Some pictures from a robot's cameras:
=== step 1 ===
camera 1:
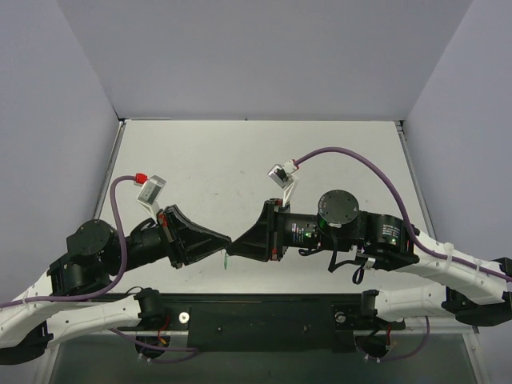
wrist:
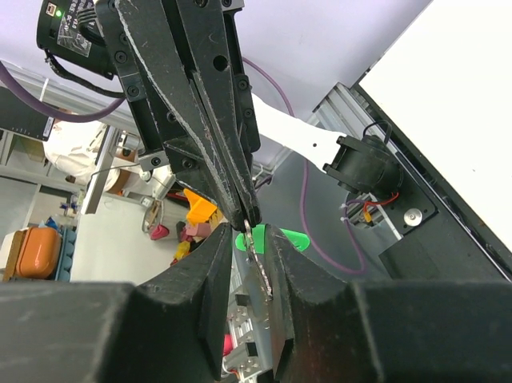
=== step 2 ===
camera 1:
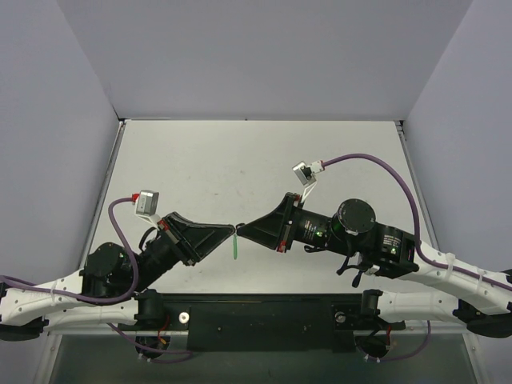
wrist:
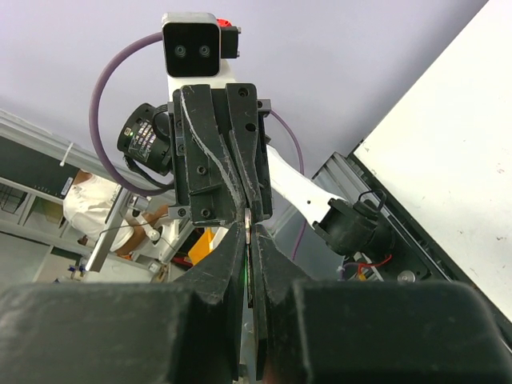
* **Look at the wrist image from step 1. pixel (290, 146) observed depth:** 50.1 cm.
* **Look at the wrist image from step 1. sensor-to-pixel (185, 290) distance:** 7.1 cm.
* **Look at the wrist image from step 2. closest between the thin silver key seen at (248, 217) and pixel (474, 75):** The thin silver key seen at (248, 217).
